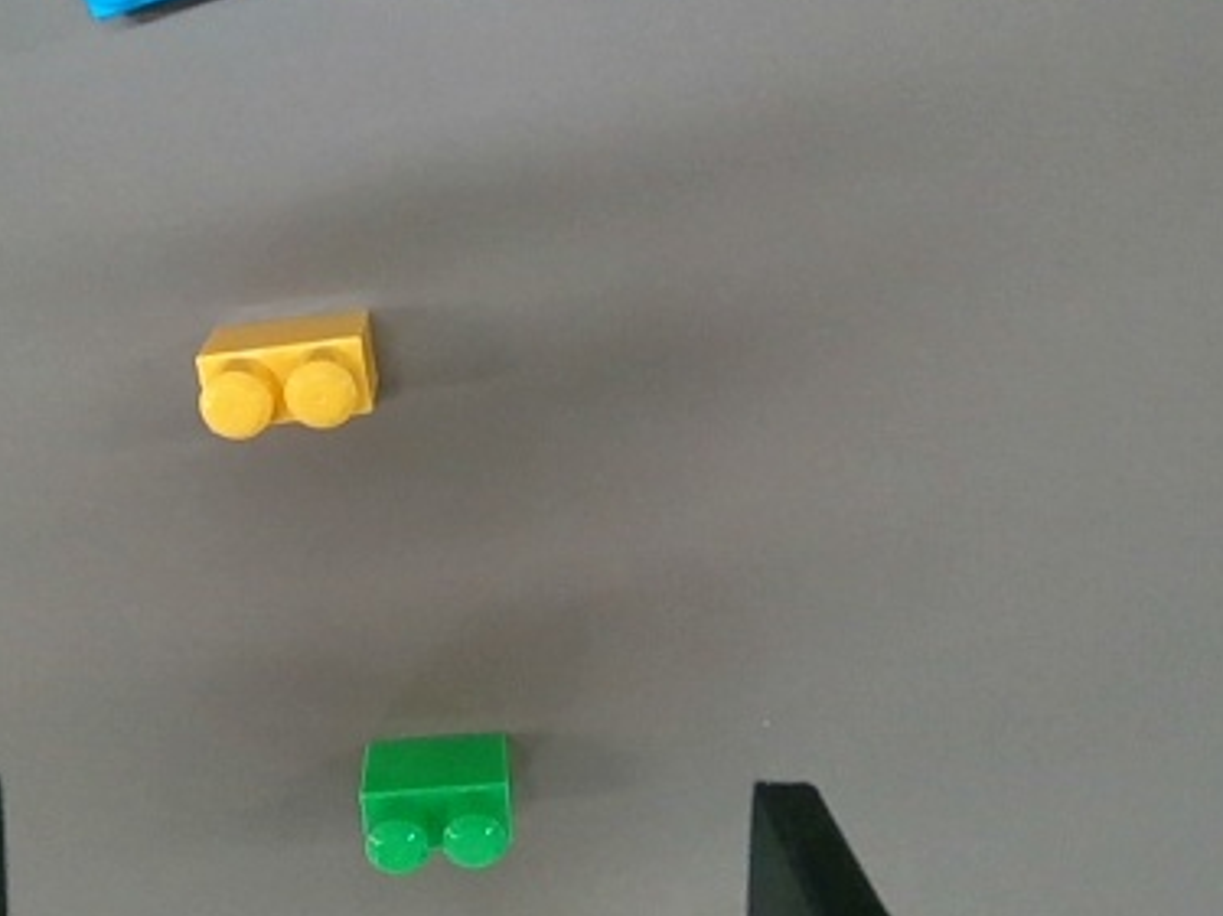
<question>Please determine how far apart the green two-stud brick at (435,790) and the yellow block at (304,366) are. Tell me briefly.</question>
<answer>Looks like 7.8 inches.</answer>
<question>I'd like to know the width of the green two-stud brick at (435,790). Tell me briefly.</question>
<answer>Roughly 2.5 inches.</answer>
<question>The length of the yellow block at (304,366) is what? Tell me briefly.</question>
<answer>Maybe 2.5 inches.</answer>
